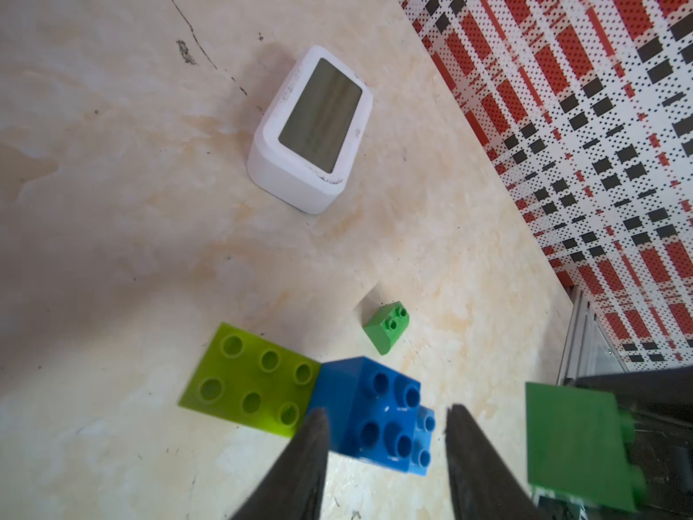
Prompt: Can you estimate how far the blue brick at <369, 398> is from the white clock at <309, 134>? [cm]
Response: 19.9

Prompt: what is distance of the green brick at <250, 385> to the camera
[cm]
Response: 11.9

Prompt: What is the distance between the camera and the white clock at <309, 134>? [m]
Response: 0.237

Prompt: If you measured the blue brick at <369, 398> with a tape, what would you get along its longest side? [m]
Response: 0.045

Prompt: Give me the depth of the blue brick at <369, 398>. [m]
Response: 0.109

